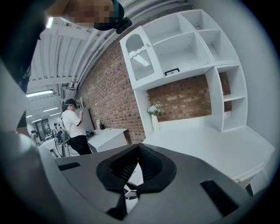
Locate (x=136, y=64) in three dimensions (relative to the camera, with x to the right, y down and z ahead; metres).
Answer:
(-0.032, -0.403, 0.523)

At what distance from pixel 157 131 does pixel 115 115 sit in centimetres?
89.8

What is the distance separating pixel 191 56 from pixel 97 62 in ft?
6.182

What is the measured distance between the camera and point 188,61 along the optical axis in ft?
1.605

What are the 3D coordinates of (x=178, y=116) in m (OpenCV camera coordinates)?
(0.460, 0.076, 0.727)

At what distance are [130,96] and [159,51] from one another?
709 mm

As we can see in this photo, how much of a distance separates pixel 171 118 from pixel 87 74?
103.42 inches

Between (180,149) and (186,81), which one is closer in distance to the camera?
(180,149)

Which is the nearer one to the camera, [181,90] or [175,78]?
[175,78]

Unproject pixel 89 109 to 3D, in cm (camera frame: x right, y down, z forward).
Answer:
(-171.1, -3.7, 193.8)

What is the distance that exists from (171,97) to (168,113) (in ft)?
0.644

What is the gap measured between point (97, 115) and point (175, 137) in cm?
192.9

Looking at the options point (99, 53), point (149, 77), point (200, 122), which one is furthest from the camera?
point (99, 53)

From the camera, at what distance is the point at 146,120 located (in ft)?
2.265

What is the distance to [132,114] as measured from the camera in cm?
106.1

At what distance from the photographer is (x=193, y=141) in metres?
0.388

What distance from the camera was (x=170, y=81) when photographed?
1.988 ft

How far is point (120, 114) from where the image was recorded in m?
1.203

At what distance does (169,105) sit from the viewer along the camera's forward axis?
750mm

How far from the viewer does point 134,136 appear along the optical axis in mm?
1149

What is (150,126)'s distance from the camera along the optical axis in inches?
29.66

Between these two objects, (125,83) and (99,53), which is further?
(99,53)

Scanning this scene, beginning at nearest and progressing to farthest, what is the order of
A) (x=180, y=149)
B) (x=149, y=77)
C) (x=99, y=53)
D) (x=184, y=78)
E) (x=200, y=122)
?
(x=180, y=149)
(x=149, y=77)
(x=200, y=122)
(x=184, y=78)
(x=99, y=53)
